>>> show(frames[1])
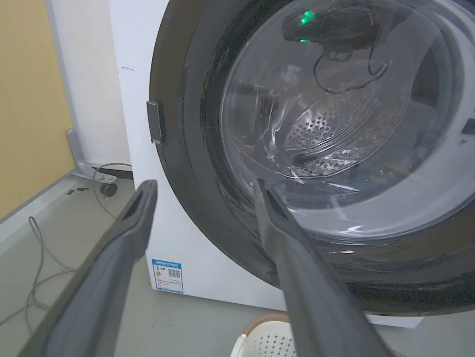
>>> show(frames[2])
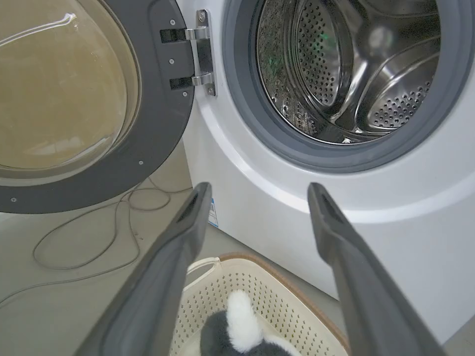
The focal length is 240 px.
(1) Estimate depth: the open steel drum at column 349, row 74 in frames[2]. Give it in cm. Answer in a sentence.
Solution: The z-distance from the camera to the open steel drum at column 349, row 74 in frames[2] is 62.5 centimeters.
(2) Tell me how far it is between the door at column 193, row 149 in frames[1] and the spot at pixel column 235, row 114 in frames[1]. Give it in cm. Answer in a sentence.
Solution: The actual distance between the door at column 193, row 149 in frames[1] and the spot at pixel column 235, row 114 in frames[1] is close to 8.4 centimeters.
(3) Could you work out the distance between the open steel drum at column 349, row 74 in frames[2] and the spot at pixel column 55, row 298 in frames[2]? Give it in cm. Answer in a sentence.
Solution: Measured in 3D, the distance from the open steel drum at column 349, row 74 in frames[2] to the spot at pixel column 55, row 298 in frames[2] is 91.7 centimeters.
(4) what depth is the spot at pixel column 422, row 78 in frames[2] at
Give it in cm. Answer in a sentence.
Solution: The estimated depth of the spot at pixel column 422, row 78 in frames[2] from the camera is 53.1 centimeters.
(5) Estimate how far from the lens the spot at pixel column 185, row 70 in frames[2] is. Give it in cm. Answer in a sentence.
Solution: Looking through the camera, the spot at pixel column 185, row 70 in frames[2] is about 41.3 centimeters away.
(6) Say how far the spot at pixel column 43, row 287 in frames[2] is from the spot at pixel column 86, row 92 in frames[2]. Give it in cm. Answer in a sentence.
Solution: The spot at pixel column 43, row 287 in frames[2] and the spot at pixel column 86, row 92 in frames[2] sit about 53.5 centimeters from each other.
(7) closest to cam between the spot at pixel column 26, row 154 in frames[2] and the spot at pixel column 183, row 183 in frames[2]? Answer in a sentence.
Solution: Between the spot at pixel column 183, row 183 in frames[2] and the spot at pixel column 26, row 154 in frames[2], the nearer to the camera turns out to be the spot at pixel column 26, row 154 in frames[2].
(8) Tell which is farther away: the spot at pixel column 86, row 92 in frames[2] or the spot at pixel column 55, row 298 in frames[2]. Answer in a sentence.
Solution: Of the spot at pixel column 86, row 92 in frames[2] and the spot at pixel column 55, row 298 in frames[2], the more remote from the camera is the spot at pixel column 55, row 298 in frames[2].
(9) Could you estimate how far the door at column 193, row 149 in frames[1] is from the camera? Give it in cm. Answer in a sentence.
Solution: Along the camera's viewing axis, the door at column 193, row 149 in frames[1] is 34.8 centimeters out.
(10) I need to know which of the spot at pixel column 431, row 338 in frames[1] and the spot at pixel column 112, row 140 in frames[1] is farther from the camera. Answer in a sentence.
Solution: Comparing the spot at pixel column 112, row 140 in frames[1] and the spot at pixel column 431, row 338 in frames[1], the more distant object is the spot at pixel column 112, row 140 in frames[1].
